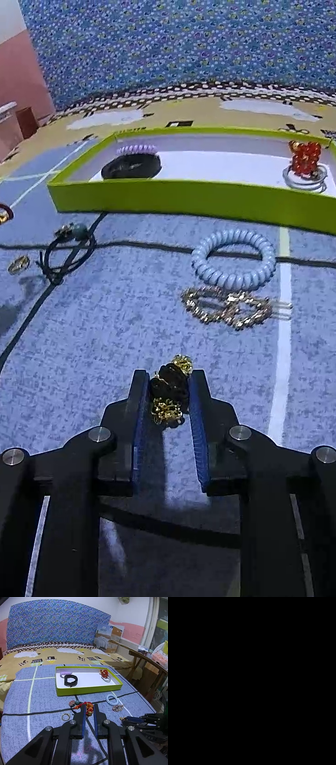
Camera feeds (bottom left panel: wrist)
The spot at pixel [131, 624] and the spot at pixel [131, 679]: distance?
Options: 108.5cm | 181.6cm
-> 108.5cm
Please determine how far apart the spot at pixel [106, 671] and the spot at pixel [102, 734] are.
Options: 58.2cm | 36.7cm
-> 36.7cm
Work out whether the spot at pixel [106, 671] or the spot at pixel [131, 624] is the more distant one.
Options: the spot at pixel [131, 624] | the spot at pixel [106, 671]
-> the spot at pixel [131, 624]
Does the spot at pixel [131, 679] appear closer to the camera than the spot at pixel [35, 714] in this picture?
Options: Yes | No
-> No
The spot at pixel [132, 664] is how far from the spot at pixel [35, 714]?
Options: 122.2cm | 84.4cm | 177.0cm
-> 122.2cm
